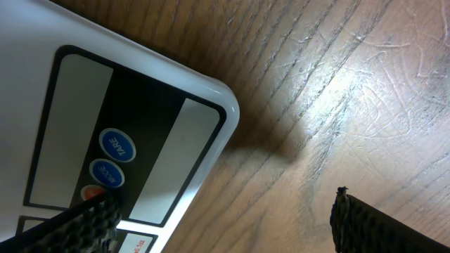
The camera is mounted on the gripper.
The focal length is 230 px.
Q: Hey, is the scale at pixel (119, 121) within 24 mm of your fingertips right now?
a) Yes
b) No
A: b
